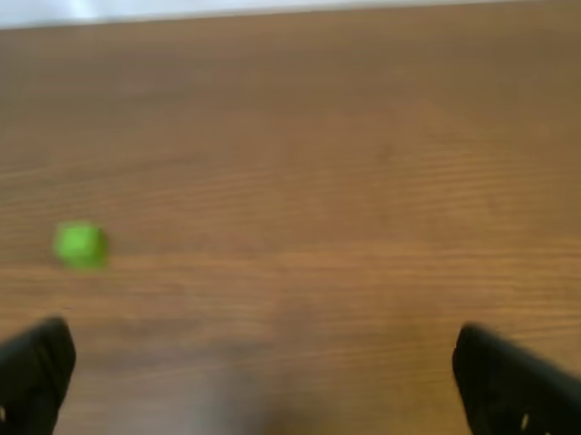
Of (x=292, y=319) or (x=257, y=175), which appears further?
(x=257, y=175)

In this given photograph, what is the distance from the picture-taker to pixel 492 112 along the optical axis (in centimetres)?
44.0

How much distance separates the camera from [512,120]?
1.424ft

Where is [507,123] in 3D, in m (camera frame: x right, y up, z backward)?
(0.227, 0.098, -0.430)

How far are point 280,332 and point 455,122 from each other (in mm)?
295

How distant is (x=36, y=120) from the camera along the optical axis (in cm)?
41.4

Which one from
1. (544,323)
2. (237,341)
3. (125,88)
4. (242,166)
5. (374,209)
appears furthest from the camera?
(125,88)

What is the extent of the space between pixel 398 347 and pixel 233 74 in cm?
35.5

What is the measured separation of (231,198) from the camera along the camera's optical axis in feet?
1.179

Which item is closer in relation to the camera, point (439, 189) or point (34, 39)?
point (439, 189)

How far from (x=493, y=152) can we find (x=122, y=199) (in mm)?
361

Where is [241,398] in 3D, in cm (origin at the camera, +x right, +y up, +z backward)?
(-3.3, -12.0, -25.8)

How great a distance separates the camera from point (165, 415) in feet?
0.819

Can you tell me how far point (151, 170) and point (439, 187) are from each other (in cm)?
27.3

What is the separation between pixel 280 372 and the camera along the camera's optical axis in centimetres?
27.0

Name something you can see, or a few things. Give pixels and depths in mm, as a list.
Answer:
- green cube (80, 243): 304 mm

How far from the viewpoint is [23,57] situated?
1.583 ft

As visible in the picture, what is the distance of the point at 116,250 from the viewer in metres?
0.322
